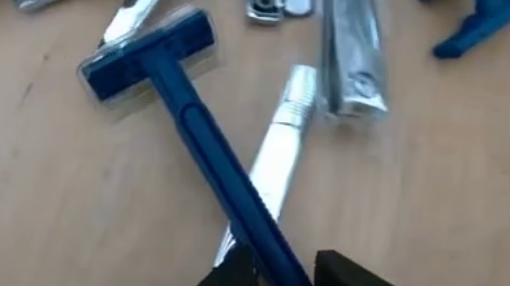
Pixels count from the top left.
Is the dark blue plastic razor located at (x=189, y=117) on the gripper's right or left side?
Left.
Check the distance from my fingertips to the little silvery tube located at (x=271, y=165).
About 2.6 cm.
